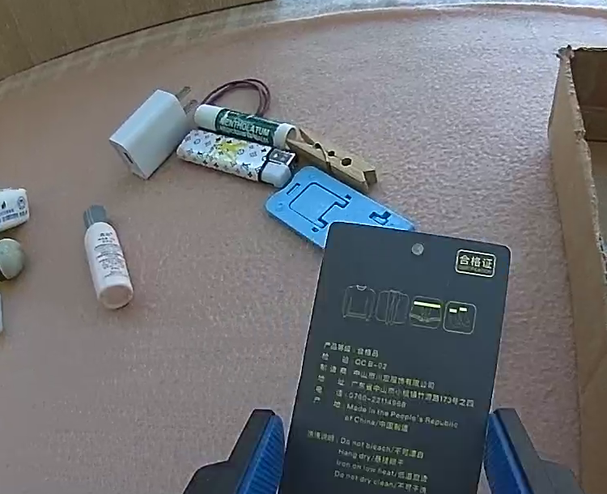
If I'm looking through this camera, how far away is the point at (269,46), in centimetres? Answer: 36.6 cm from the camera.
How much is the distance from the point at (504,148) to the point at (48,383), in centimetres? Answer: roughly 29.4 cm
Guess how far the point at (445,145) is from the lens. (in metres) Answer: 0.273 m.
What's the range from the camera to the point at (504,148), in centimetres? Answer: Around 26.2 cm.
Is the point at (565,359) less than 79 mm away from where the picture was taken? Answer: No.
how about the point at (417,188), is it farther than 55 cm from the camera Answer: No.
